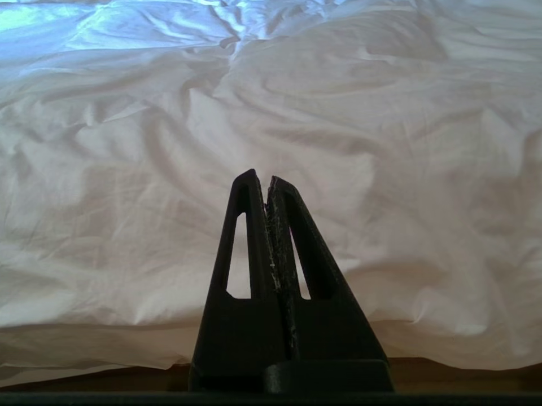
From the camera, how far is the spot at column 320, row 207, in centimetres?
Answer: Close to 32.8 centimetres.
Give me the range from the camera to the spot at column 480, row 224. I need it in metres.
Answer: Maybe 0.350 metres.
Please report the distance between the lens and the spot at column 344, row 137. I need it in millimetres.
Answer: Roughly 352 millimetres.
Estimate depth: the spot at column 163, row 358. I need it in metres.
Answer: Roughly 0.333 metres from the viewpoint.
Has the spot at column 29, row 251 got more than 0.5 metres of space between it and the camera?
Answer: Nope
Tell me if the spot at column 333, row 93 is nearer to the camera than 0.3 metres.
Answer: Nope
